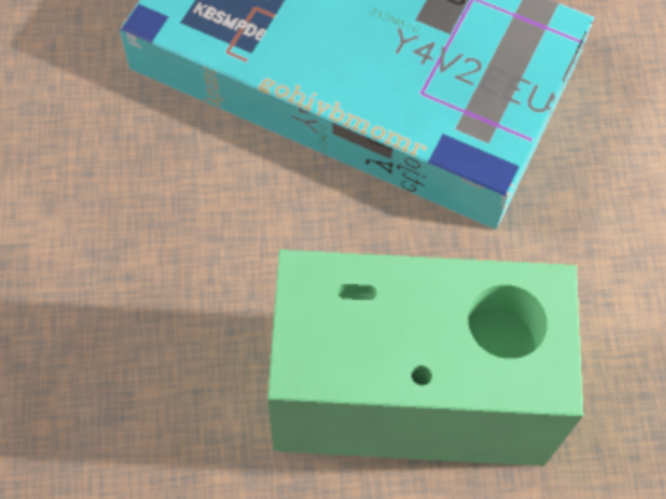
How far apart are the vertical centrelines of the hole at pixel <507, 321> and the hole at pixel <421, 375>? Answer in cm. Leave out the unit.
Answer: 3.1
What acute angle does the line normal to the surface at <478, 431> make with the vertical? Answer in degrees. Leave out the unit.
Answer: 90
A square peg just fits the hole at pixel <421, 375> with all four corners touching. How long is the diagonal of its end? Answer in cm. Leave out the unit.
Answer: 0.6
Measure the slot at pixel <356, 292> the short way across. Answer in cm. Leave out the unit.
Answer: 0.5
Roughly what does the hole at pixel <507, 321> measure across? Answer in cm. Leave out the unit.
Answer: 2.4
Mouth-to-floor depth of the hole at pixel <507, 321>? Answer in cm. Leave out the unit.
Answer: 2.0
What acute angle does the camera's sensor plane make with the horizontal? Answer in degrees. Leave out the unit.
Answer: 25
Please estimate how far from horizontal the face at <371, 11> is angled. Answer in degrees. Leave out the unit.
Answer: 0
